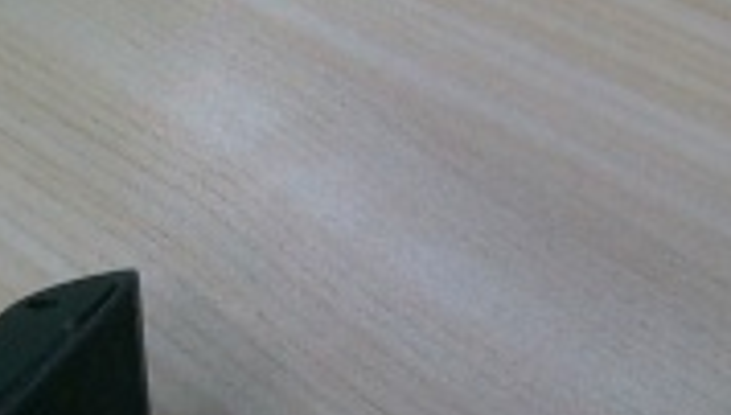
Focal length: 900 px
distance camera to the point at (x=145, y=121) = 13 cm
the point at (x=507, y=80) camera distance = 13 cm
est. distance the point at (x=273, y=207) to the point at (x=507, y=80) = 4 cm
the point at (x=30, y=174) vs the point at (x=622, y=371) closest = The point at (x=622, y=371)
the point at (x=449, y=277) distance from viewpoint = 11 cm
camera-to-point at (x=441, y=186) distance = 12 cm
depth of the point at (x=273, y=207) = 12 cm
